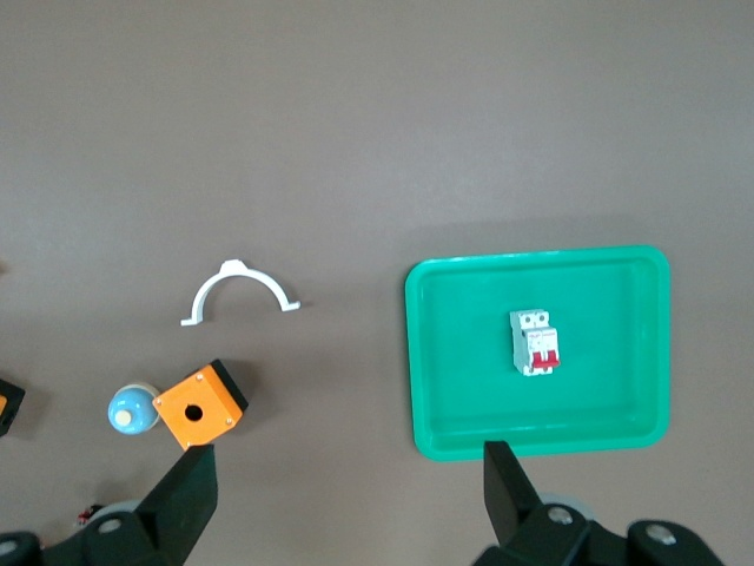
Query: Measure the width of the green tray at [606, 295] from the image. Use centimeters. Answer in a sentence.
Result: The green tray at [606, 295] has a width of 33.2 cm.
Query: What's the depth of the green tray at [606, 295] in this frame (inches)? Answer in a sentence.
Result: The green tray at [606, 295] lies at roughly 23.4 in from the camera.
